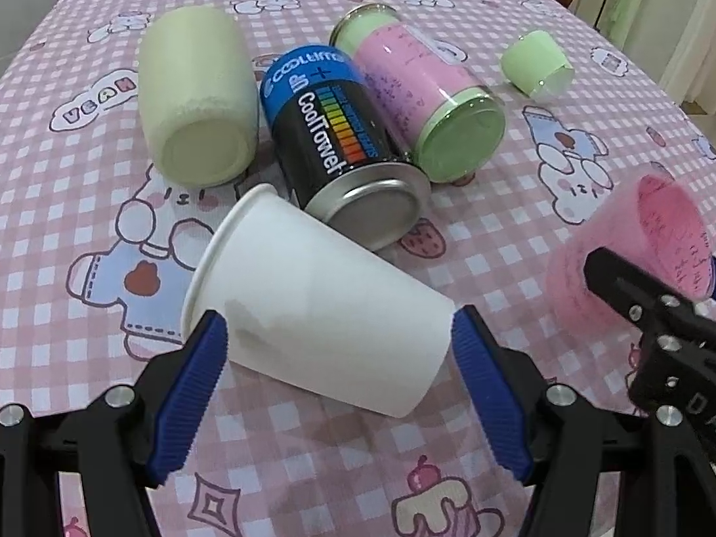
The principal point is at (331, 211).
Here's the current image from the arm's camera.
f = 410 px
Along the camera axes (x right, y down, z forward), how far is the green lid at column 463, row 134 from the camera in each direction? Give signed values in millimetres.
Answer: (72, -44, 221)
